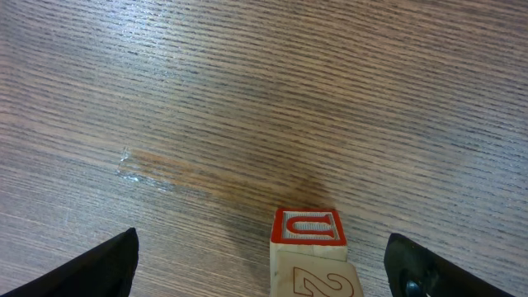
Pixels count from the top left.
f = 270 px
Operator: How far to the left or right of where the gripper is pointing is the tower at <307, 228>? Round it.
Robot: Right: 2 cm.
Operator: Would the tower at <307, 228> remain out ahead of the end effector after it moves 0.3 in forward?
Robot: Yes.
